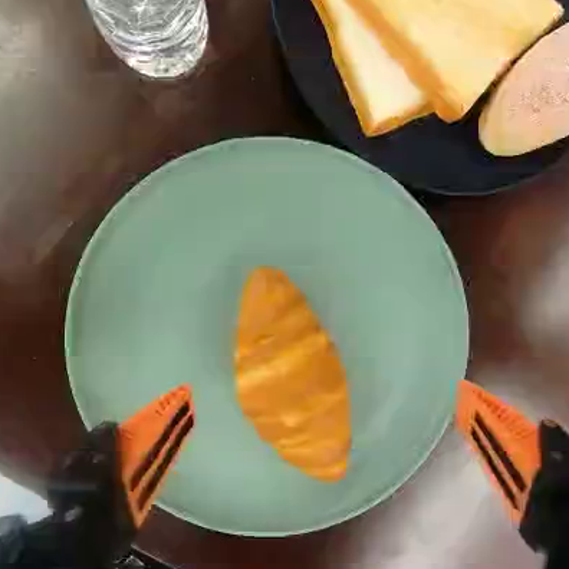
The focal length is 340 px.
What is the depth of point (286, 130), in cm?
23.5
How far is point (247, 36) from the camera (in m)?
0.229
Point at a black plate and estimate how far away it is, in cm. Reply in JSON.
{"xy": [434, 155], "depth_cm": 24.7}
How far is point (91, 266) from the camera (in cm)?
19.9
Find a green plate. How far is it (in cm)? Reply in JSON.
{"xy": [293, 206], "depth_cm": 22.5}
